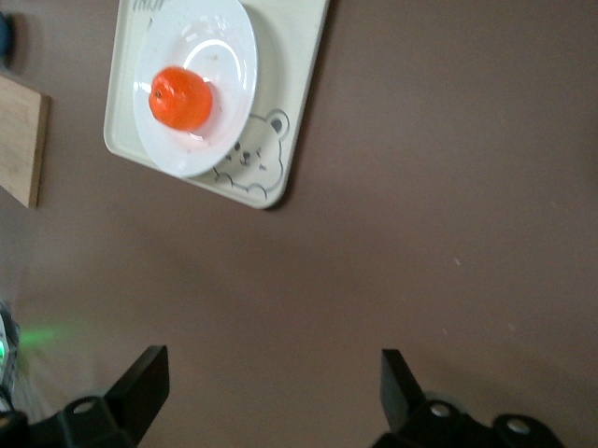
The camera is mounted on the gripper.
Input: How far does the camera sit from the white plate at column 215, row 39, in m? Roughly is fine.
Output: approximately 0.42 meters
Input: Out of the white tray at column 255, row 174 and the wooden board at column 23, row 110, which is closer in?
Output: the white tray
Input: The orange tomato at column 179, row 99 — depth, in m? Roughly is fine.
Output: approximately 0.41 meters
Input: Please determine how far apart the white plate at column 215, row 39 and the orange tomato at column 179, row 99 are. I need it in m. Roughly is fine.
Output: approximately 0.09 meters
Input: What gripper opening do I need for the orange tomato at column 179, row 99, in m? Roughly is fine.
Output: approximately 0.07 meters
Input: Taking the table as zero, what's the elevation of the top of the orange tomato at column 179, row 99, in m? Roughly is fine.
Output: approximately 0.07 meters
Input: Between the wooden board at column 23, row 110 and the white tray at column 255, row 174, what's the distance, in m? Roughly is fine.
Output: approximately 0.66 meters
